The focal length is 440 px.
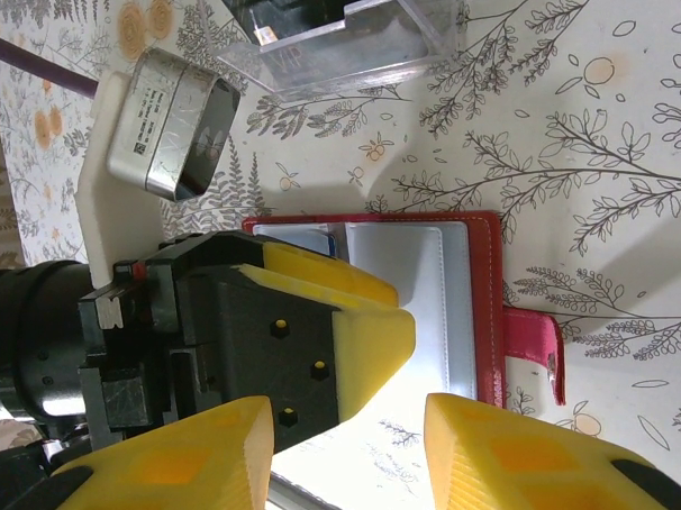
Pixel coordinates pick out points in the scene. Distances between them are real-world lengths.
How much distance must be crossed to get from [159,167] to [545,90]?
0.138 metres

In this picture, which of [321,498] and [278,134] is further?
[321,498]

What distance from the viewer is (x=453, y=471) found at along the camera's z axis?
0.073 meters

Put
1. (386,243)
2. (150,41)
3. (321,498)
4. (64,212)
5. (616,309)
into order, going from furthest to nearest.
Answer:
(64,212), (150,41), (321,498), (386,243), (616,309)

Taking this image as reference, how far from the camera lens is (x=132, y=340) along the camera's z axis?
0.435ft

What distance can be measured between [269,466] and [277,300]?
47 millimetres

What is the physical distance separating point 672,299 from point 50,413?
0.218m

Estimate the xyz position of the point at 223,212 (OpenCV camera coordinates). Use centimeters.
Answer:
(-7.8, -2.8, 29.3)

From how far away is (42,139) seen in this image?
467mm

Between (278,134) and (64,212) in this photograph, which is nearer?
(278,134)

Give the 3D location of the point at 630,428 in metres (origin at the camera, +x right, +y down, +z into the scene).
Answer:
(0.109, 0.065, 0.163)

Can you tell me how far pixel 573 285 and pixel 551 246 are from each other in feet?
0.056

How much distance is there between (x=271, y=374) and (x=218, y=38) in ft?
0.722

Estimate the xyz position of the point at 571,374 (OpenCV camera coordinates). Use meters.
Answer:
(0.092, 0.047, 0.173)

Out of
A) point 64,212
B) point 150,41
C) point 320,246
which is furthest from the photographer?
point 64,212

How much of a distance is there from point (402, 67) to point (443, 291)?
100 mm

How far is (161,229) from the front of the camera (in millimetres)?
169

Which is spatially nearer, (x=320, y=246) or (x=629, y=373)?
(x=629, y=373)

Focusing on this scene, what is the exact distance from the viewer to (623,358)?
0.160 meters

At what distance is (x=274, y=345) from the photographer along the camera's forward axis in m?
0.128

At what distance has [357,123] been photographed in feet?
0.698

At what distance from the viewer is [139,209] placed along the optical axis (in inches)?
6.17

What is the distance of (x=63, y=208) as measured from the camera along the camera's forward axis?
1.530ft
